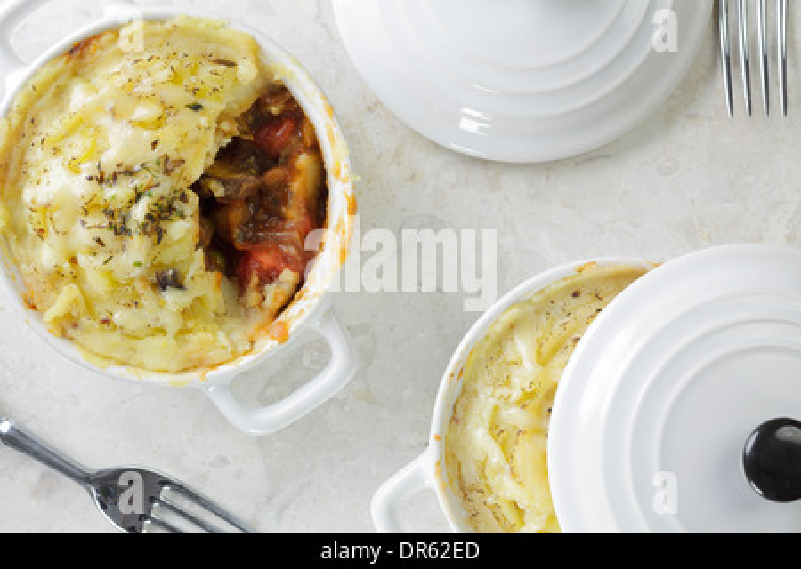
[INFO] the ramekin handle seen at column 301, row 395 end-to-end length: 4 cm
